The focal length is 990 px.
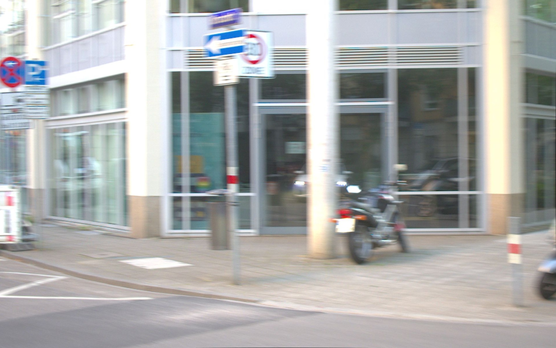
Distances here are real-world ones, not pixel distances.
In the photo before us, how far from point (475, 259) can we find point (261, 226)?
4551 millimetres

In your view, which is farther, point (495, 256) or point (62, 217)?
point (62, 217)

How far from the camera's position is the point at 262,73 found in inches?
484

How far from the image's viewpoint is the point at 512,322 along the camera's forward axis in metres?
10.0

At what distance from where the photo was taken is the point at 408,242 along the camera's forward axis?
48.8 feet

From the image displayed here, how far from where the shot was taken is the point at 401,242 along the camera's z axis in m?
14.9

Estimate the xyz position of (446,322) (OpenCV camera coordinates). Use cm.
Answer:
(172, 153, 1004)

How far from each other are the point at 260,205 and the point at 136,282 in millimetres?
5306

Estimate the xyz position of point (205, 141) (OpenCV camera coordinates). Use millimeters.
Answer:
(-1296, -530, 18200)

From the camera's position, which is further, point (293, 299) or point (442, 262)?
point (442, 262)

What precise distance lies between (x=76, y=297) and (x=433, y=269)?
200 inches

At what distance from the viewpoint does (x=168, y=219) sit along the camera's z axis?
18078 mm

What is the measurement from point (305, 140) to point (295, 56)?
59.5 inches

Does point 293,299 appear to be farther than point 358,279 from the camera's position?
No

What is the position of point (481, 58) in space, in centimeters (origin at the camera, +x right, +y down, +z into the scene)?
(366, -198, 1772)

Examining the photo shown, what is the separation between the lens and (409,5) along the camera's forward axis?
19.2 m

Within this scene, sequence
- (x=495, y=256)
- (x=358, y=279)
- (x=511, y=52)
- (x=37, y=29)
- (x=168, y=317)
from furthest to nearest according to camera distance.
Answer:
(x=37, y=29)
(x=511, y=52)
(x=495, y=256)
(x=358, y=279)
(x=168, y=317)

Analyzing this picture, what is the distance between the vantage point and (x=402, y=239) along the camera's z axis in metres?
14.7

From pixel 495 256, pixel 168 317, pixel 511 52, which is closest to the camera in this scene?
pixel 168 317

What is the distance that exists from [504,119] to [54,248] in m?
8.31

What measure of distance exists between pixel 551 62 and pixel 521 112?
188cm

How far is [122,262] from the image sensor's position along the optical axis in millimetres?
15064

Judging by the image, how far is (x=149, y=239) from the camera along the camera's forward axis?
18077 mm
